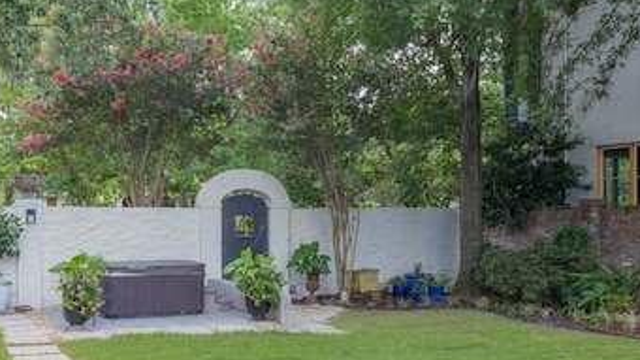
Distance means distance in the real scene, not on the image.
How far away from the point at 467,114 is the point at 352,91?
194 centimetres

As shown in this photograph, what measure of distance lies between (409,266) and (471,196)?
175 cm

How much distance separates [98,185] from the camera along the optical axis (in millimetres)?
15212

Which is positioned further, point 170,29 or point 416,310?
point 170,29

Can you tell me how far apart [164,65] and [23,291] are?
479 centimetres

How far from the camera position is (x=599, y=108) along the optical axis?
1237 cm

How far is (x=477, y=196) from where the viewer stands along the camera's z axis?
12.4 metres

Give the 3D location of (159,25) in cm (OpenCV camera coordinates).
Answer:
(-302, -287, 1358)

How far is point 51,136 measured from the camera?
13.7 metres

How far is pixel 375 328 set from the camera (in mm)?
8999

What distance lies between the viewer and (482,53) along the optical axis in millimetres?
11312

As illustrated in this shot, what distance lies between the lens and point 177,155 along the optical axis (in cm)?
1459

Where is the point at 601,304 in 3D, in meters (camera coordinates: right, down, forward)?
(3.67, 1.65, 9.79)

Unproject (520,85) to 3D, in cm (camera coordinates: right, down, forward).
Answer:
(274, -128, 1040)

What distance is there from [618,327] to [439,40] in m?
5.03

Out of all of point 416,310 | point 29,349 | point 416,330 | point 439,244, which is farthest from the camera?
point 439,244

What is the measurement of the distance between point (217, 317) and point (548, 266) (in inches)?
191

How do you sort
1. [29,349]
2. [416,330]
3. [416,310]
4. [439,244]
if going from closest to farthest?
[29,349], [416,330], [416,310], [439,244]

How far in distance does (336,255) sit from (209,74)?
4126 mm

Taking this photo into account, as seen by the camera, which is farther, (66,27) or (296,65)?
(296,65)

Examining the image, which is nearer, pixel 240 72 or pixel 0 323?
pixel 0 323

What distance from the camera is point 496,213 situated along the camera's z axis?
1290 cm

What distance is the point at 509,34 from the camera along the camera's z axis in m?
10.8
